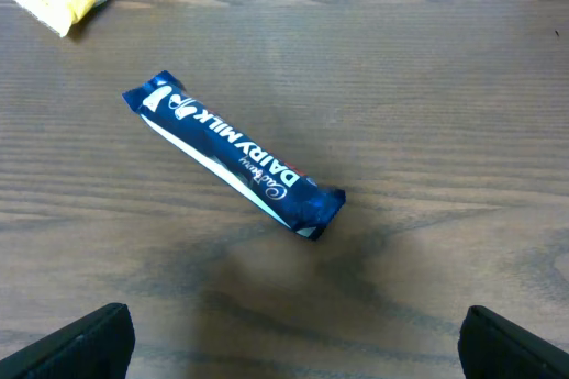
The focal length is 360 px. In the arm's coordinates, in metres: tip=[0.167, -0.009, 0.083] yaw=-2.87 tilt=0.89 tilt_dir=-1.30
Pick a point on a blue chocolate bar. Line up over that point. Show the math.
Blue chocolate bar: at (304, 204)
Where the gripper would land: (290, 343)
Offset right in the image ≈ 0.006 m
Offset up in the image ≈ 0.068 m
Image right, in the arm's axes = (cos(yaw), sin(yaw)) = (cos(-2.87), sin(-2.87)) = (-0.963, -0.268)
Image up, in the arm's axes = (-sin(yaw), cos(yaw)) = (0.268, -0.963)
Move = offset right × image right + offset up × image up = 0.006 × (-0.963, -0.268) + 0.068 × (0.268, -0.963) = (0.012, -0.067) m
Target = tip + move = (0.167, -0.009) + (0.012, -0.067) = (0.179, -0.076) m
Length of the move = √(0.012² + (-0.067)²) = 0.068 m
Already lined up (within 0.02 m)? 0.068 ≥ 0.02, so no
